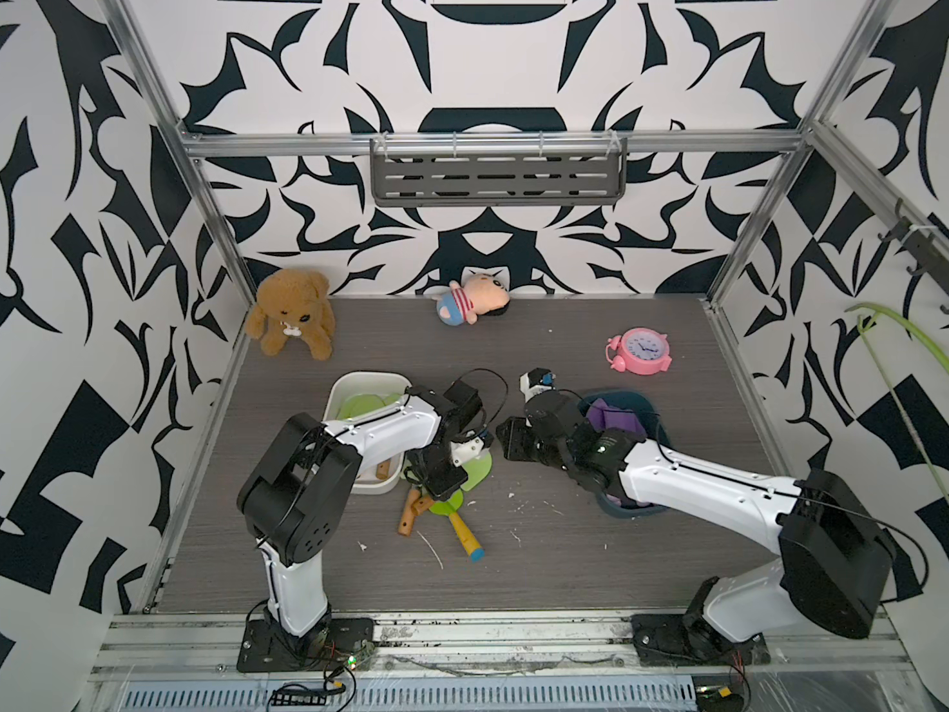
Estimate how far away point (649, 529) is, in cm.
86.9
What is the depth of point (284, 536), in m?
0.480
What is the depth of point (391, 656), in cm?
74.6
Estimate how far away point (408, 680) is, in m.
0.726
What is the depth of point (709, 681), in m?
0.729
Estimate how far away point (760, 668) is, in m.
0.735
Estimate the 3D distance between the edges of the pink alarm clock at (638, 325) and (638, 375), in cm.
11.1
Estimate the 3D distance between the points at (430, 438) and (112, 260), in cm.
59.6
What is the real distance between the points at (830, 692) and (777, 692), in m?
0.077
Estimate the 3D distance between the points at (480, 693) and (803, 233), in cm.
100.7
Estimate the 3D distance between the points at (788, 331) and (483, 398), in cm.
67.7
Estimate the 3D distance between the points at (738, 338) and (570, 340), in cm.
43.0
